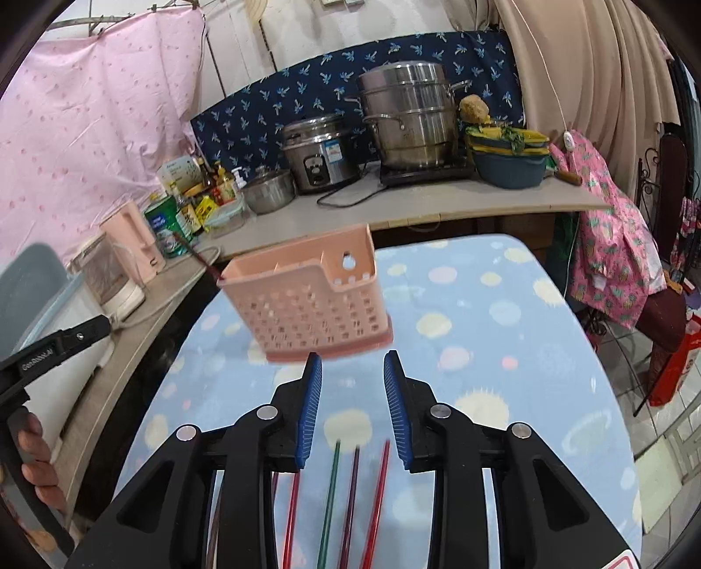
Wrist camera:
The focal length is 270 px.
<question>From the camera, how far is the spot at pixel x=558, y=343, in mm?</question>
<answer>265</answer>
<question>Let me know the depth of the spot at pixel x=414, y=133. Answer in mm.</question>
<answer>626</answer>
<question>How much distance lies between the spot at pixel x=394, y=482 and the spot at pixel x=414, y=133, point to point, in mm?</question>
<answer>751</answer>
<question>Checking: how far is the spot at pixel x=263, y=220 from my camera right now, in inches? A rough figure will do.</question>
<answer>32</answer>
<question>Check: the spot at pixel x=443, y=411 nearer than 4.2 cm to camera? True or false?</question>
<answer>false</answer>
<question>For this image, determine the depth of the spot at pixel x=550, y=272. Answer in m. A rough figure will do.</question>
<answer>0.76</answer>
